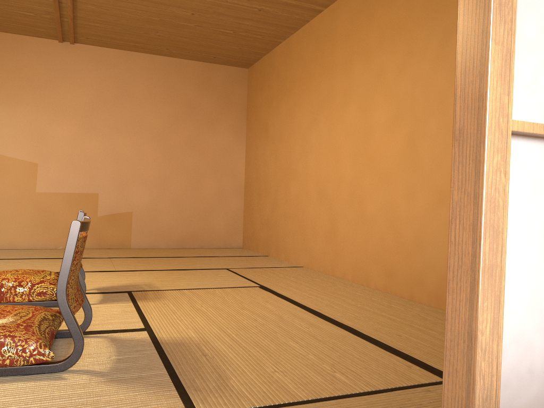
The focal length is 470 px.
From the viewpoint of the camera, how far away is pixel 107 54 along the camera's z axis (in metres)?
5.85

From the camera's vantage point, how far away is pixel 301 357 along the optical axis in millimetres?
1933

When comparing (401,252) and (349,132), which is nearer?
(401,252)

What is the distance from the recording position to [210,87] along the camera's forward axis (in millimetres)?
6357

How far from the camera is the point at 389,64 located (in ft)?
11.6

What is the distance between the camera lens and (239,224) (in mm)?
6573

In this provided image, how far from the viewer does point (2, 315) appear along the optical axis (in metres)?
1.81

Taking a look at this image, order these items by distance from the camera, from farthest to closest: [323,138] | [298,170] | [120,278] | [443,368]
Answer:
[298,170] → [323,138] → [120,278] → [443,368]

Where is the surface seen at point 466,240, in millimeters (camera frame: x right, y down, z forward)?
(175, 24, 425)

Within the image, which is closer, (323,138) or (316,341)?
(316,341)

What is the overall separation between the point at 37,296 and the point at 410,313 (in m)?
2.15

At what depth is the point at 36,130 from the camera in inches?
220

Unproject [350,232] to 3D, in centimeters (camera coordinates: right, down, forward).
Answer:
(66, 16, 399)

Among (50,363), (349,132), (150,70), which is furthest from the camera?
(150,70)

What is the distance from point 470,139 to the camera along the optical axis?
422 mm

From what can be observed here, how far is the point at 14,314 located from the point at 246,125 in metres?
5.02

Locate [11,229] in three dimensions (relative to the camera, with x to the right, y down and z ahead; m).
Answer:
(-3.04, 0.19, 5.51)

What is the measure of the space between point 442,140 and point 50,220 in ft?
15.2

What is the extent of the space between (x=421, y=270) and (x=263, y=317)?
1194 mm

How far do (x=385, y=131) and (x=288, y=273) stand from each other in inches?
61.6

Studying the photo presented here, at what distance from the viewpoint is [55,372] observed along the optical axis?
1.67 metres

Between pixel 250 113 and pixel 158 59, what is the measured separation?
1368 mm

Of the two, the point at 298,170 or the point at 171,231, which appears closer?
the point at 298,170
